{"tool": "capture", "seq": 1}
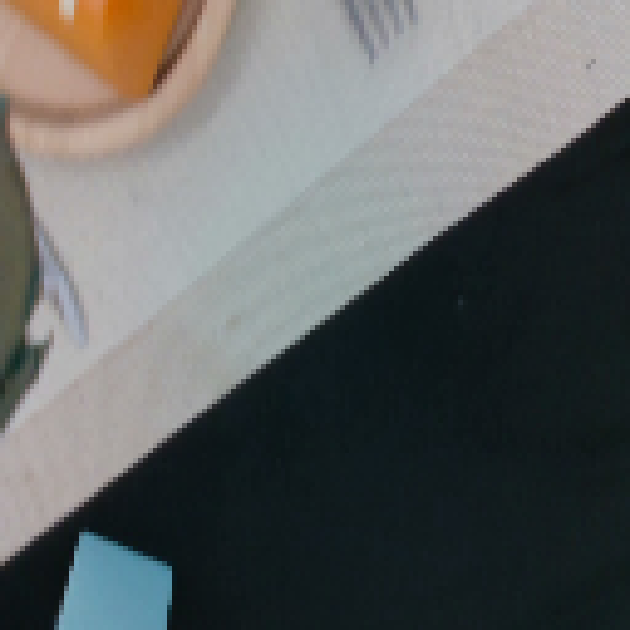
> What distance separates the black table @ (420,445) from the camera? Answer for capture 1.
Roughly 311 millimeters.
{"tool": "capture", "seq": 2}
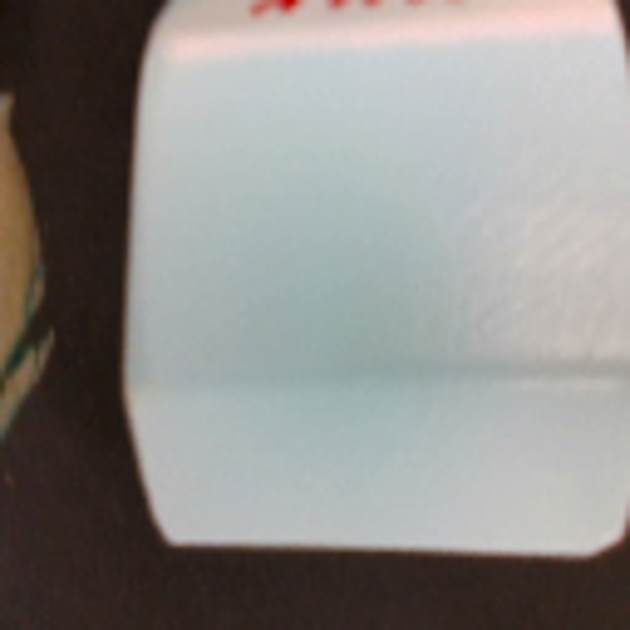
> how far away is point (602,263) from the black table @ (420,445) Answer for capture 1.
Roughly 108 millimeters.
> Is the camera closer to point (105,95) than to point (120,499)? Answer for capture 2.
Yes
